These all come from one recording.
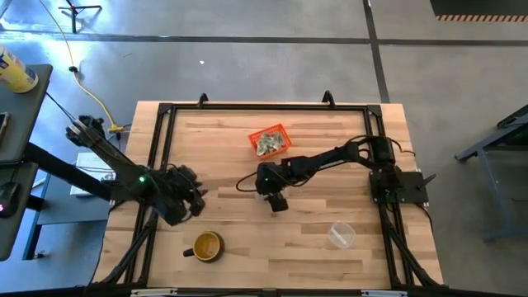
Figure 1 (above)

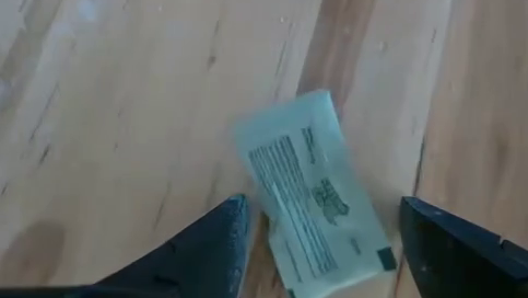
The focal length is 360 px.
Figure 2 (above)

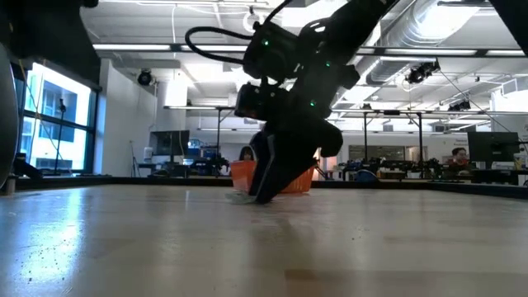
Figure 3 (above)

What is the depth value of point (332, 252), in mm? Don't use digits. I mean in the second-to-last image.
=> One hundred five millimetres
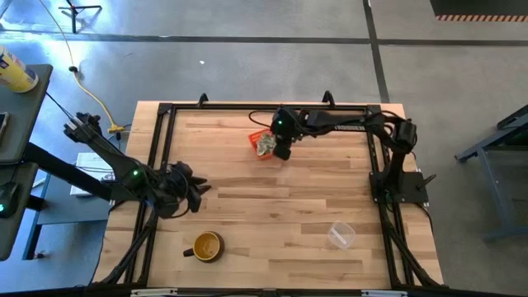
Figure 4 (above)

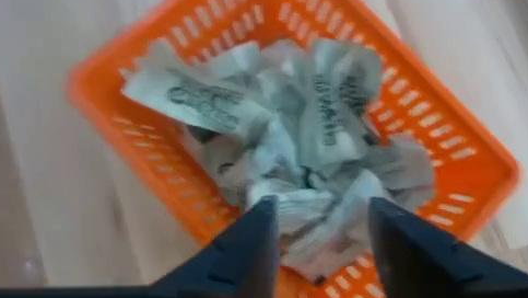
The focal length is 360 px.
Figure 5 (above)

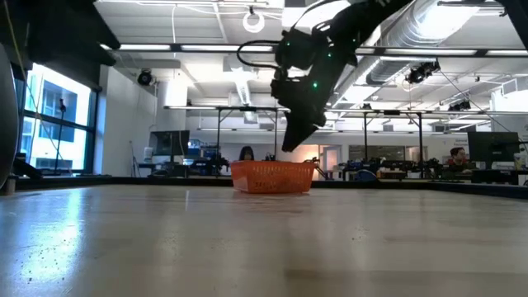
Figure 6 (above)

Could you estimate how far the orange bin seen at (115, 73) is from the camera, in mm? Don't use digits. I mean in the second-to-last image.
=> One hundred forty-nine millimetres
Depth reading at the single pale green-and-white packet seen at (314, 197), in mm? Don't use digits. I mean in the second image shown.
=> One hundred six millimetres
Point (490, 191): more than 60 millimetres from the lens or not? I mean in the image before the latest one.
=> Yes
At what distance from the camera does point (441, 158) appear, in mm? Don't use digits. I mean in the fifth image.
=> One hundred sixty-one millimetres
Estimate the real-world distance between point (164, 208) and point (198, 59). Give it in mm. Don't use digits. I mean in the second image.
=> Forty-nine millimetres
